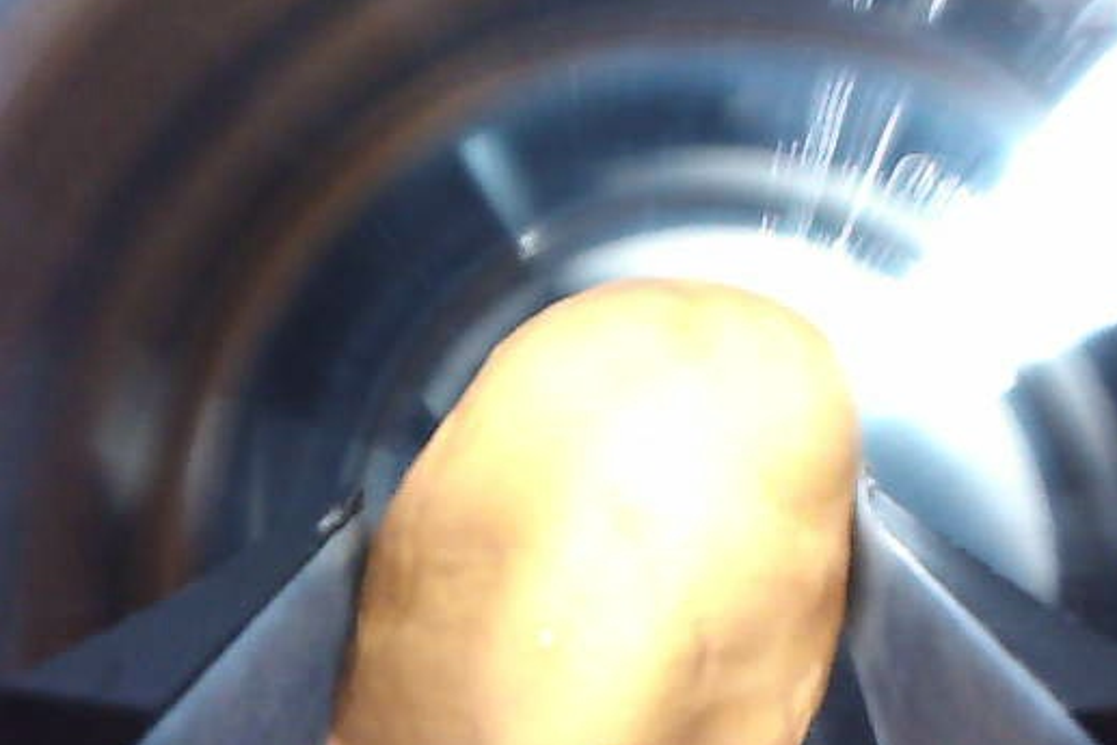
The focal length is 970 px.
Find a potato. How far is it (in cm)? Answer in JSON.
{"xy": [608, 573], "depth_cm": 10.0}
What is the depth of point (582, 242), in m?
0.198
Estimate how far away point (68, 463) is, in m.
0.140
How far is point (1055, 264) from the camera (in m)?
0.174
